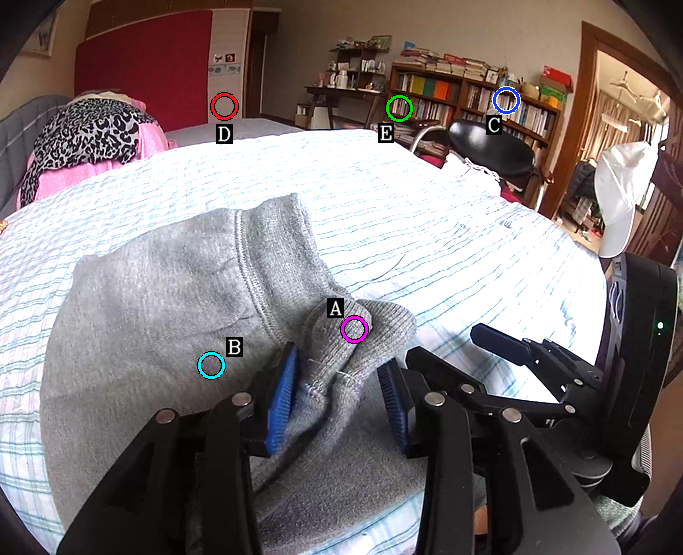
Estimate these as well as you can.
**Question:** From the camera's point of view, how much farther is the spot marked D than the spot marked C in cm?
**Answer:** Around 150 centimetres

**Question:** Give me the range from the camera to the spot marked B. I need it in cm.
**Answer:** Around 12 centimetres

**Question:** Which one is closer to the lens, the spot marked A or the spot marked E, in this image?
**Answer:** The spot marked A

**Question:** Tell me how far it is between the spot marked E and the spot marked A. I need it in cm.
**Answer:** Around 274 centimetres

